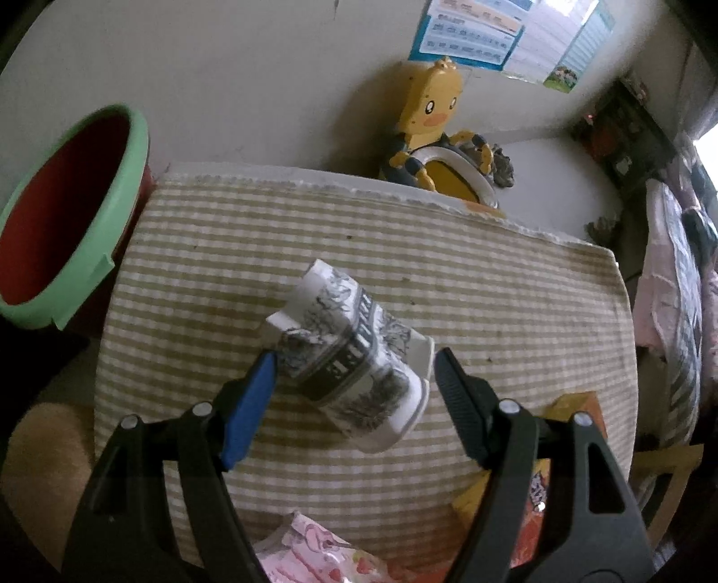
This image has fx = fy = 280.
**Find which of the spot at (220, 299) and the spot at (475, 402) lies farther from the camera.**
spot at (220, 299)

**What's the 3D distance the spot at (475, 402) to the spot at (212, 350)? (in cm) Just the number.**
13.8

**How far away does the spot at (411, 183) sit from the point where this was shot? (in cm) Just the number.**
57.3

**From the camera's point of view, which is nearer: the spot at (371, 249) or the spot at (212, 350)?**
spot at (212, 350)

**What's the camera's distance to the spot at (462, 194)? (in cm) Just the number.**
67.5

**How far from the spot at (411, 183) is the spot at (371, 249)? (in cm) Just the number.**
44.9

